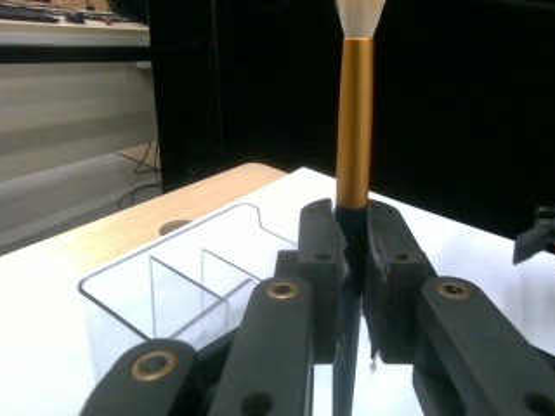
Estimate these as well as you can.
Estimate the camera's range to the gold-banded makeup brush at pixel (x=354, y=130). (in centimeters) 8.7 cm.
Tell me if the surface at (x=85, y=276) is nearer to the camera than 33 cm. Yep.
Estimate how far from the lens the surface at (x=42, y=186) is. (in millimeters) 1752 mm.
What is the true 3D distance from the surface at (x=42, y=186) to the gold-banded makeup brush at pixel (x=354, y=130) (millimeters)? 1970 mm.
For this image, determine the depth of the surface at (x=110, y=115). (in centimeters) 159.8 cm.
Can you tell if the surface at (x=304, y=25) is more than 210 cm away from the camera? Nope.
